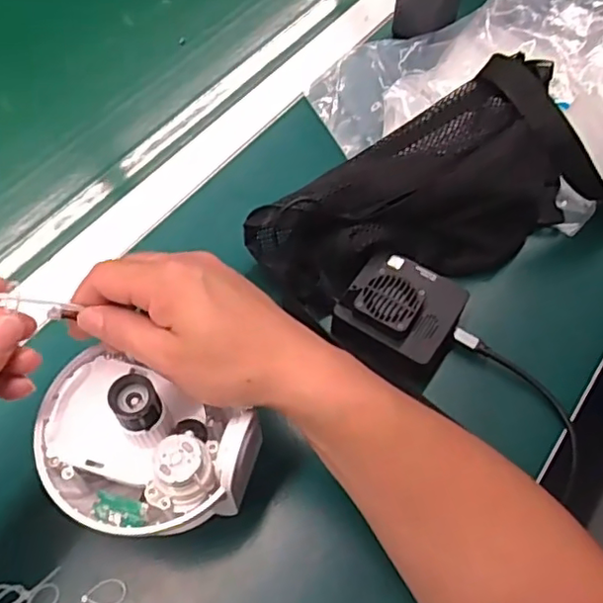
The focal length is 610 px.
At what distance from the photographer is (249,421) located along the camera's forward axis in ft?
1.070

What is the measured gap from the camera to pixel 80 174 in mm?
543

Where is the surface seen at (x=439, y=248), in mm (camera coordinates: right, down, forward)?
(106, -41, 472)

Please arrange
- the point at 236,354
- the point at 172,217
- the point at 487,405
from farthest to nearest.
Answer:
the point at 172,217 > the point at 487,405 > the point at 236,354

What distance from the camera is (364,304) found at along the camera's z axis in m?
0.418

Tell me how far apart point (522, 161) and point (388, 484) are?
27.6cm

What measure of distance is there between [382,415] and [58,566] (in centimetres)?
22.6

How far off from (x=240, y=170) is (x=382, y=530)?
0.329 m

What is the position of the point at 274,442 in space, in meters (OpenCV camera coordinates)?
(-0.018, 0.092, 0.403)

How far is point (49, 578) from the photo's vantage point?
0.376 metres

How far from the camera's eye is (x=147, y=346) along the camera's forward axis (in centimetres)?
31.5

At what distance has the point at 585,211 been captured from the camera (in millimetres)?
504

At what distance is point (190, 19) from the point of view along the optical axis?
2.112ft

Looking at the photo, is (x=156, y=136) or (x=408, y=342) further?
(x=156, y=136)

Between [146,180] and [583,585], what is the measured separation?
439 millimetres

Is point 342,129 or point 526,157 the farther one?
point 342,129

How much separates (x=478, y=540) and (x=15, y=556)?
10.99 inches

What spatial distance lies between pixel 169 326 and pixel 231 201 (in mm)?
231

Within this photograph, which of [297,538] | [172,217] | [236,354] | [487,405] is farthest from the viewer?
[172,217]

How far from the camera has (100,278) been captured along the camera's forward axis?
326mm

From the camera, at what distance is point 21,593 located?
1.203 feet

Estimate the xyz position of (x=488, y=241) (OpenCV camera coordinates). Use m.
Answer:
(0.147, -0.047, 0.480)

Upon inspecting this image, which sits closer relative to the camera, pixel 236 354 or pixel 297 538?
pixel 236 354
